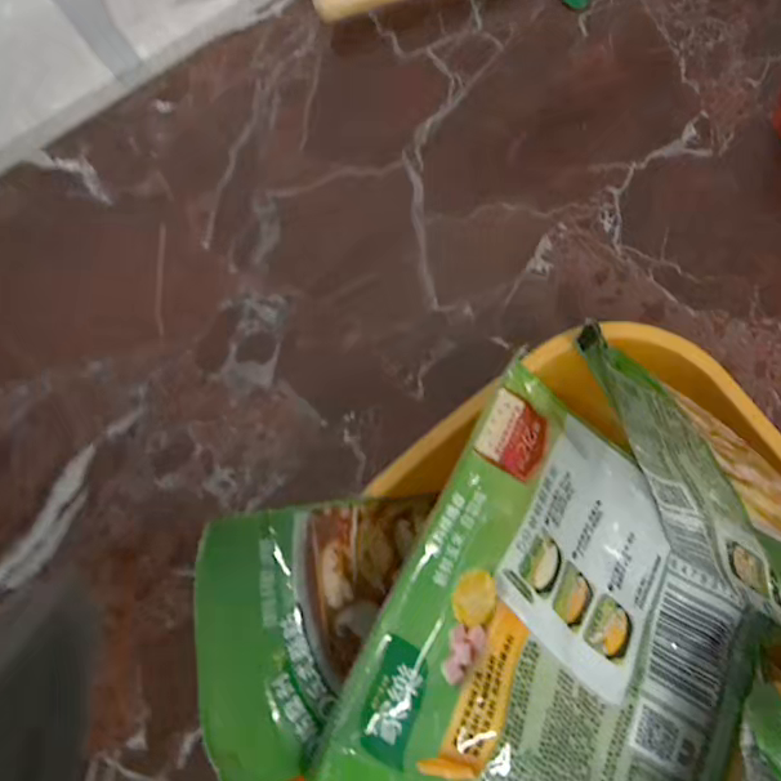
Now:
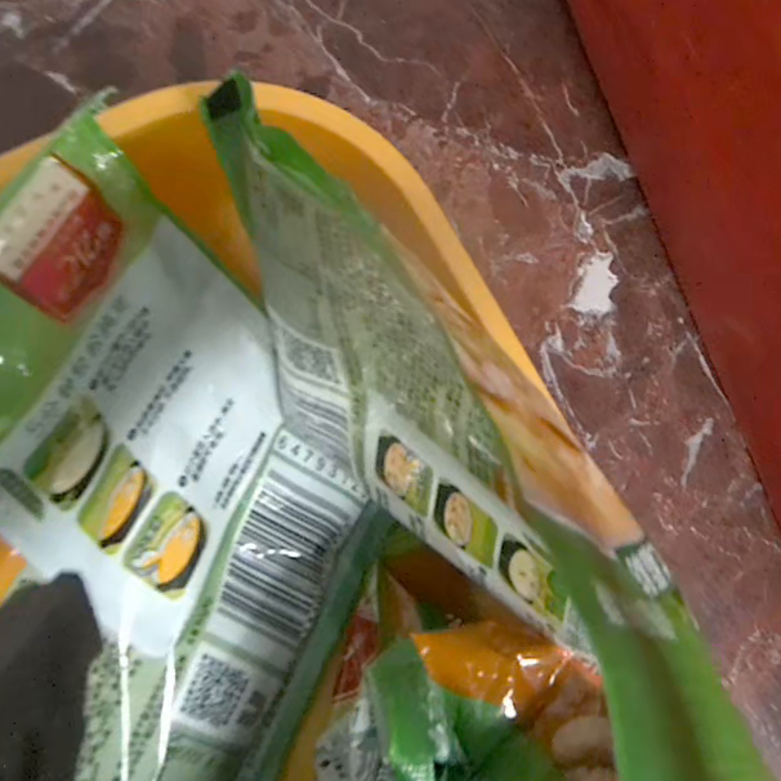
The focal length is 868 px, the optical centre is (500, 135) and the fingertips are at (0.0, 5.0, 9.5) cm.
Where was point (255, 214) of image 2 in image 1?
[619, 404]
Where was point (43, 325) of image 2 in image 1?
[515, 485]
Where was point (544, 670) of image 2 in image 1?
out of view
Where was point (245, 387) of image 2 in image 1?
[640, 524]
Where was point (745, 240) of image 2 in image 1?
out of view
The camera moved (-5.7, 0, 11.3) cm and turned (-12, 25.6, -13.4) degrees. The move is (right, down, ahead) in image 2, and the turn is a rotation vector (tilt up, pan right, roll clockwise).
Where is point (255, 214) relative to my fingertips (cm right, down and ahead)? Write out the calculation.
Same point in image 1: (619, 404)
Lens distortion: small
Without the rotation = (619, 404) rotated by (12, -25.6, 13.4) degrees = (180, 196)
Shift in x = 180 − 255 = -75 px
Pixels from centre = 180 − 500 = -320 px
Depth = (focal length × move right − pixels from centre × move ahead) ÷ shift = (868 × (-5.7) − (-320) × 11.3) ÷ (-75) = (-4947.6 − (-3616)) ÷ (-75) = -1331.6 ÷ (-75) = 17.8 cm
Right of the camera = (x − centre x) × depth ÷ focal length = (255 − 500) × 17.8 ÷ 868 = -5.0 cm
Down from the camera = (y − centre y) × depth ÷ focal length = (214 − 135) × 17.8 ÷ 868 = 1.6 cm
From the fingertips = (right, down, depth) − fingertips = (-5.0, 1.6, 17.8) − (0.0, 5.0, 9.5) = (-5.0, -3.4, 8.3) cm
Would the fingertips close on that exact spot? no
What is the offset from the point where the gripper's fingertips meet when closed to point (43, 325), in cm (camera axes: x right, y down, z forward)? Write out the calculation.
Same point in image 1: (515, 485)
Lens distortion: small, but non-square pixels can throw off triangulation
Depth by eye ≈ 16.1 cm
Right of the camera ≈ -8.5 cm
Down from the camera ≈ 3.3 cm
From the fingertips = (right, down, depth) − fingertips = (-8.5, 3.3, 16.1) − (0.0, 5.0, 9.5) = (-8.5, -1.7, 6.6) cm
Would the fingertips close on that exact spot? no
